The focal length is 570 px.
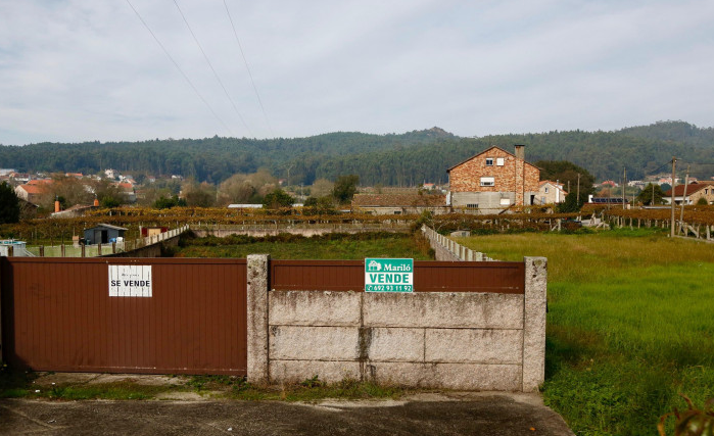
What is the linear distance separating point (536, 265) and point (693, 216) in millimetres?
48756

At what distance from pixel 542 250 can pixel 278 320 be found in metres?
25.1

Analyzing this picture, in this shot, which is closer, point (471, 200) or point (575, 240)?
point (575, 240)

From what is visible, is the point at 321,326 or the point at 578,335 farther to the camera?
the point at 578,335

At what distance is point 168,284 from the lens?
9.98 metres

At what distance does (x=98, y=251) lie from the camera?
2707cm

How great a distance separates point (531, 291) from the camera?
30.4ft

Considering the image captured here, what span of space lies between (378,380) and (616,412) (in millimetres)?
3611

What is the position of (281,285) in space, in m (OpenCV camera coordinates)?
(-1.27, 1.14, 9.59)

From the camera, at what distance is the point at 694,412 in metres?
2.37

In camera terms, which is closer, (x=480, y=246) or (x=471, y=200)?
(x=480, y=246)

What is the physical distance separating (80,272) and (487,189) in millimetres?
70182

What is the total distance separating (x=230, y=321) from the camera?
984cm

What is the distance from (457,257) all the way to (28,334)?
13478 mm

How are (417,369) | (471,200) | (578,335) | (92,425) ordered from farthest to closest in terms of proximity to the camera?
(471,200), (578,335), (417,369), (92,425)

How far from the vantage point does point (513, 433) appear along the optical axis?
297 inches

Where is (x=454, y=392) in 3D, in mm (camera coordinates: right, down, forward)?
(1597, 2875, 9299)

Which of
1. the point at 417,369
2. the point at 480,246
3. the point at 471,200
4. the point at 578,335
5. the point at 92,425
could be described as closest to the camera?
the point at 92,425

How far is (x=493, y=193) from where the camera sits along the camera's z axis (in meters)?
76.2

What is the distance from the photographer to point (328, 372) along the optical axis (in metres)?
9.46

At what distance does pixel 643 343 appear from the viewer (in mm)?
11081

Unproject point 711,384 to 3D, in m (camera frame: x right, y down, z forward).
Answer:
(5.44, 2.55, 8.63)

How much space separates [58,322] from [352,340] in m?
5.26
